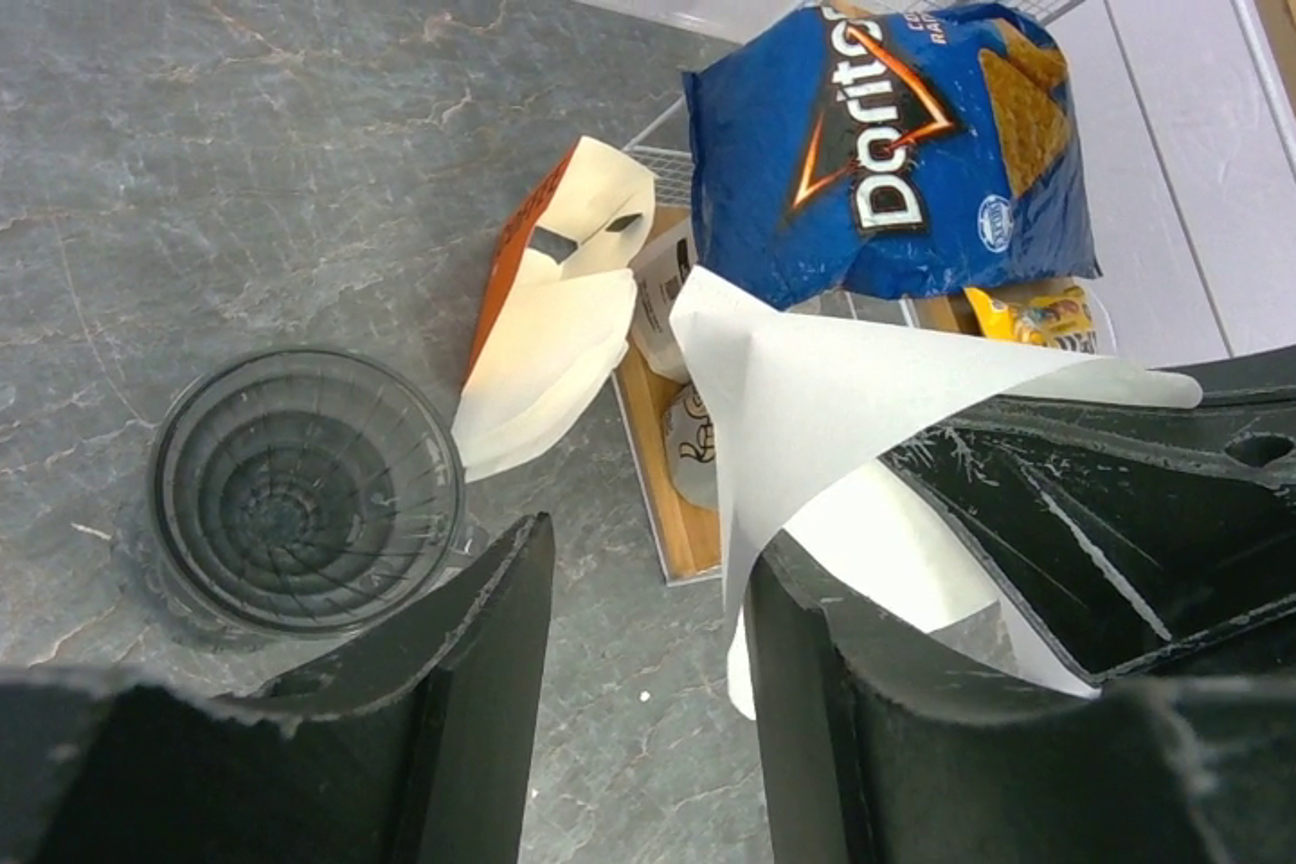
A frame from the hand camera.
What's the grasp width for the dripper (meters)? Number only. 0.104
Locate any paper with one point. <816, 396>
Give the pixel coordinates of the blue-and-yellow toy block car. not found
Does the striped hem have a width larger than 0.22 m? not in the image
